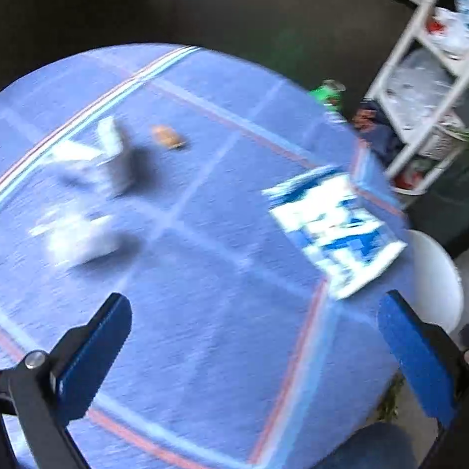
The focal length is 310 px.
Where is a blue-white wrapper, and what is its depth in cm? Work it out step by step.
Position in the image: (317, 207)
Edge pixels: (298, 175), (375, 278)
Apparent size = √((375 − 298)² + (278 − 175)²) = 129 px
Real size ≈ 12.3 cm
Depth = focal length × real size / apparent size = 310 × 12.3 / 129 = 29.6 cm
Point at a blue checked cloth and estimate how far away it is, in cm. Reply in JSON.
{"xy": [243, 373], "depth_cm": 20.3}
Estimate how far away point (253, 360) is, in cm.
21.2
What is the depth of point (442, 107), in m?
0.715
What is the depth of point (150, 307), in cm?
21.3
